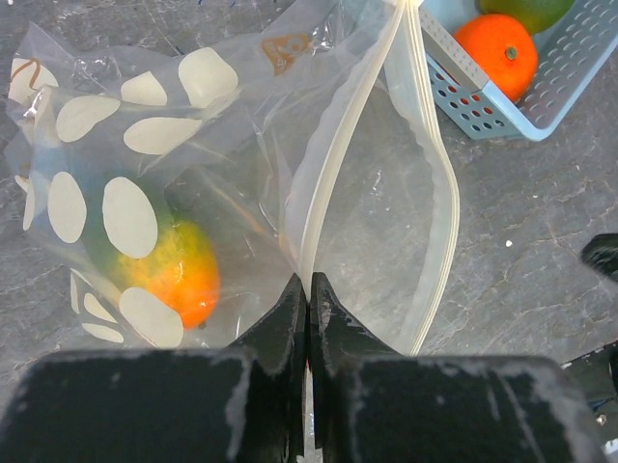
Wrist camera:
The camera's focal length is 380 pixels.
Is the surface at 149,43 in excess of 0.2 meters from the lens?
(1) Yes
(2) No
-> 1
